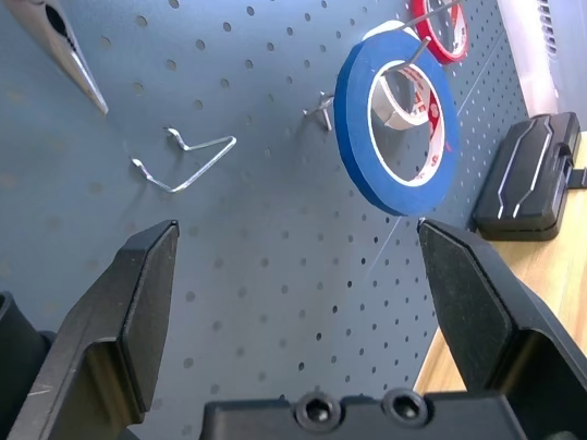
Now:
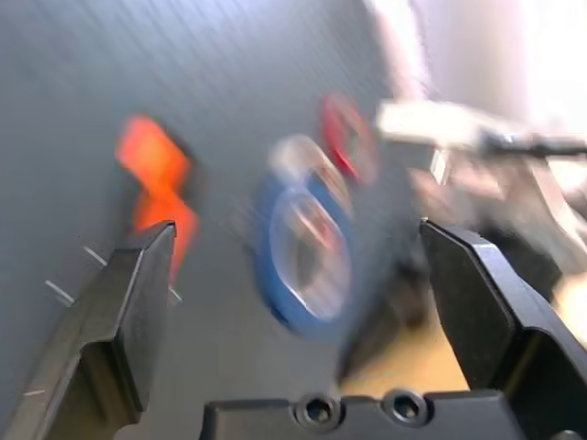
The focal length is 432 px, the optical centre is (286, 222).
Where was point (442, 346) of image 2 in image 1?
[559, 240]
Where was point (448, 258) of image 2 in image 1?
on the gripper
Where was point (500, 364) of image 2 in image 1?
on the gripper
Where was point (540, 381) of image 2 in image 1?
on the gripper
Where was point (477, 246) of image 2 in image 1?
on the gripper
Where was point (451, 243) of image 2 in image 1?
on the gripper
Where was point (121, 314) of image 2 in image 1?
on the gripper
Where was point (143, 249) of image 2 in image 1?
on the gripper
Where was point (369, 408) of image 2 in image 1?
on the gripper
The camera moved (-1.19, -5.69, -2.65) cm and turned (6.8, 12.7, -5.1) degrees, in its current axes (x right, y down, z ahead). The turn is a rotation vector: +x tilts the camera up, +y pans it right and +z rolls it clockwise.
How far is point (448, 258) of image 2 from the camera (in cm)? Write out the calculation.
Same point in image 1: it moves with the camera, so can't triangulate
Depth ≈ 11.3 cm
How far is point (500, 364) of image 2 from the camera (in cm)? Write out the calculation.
Same point in image 1: it moves with the camera, so can't triangulate
Depth ≈ 8.7 cm
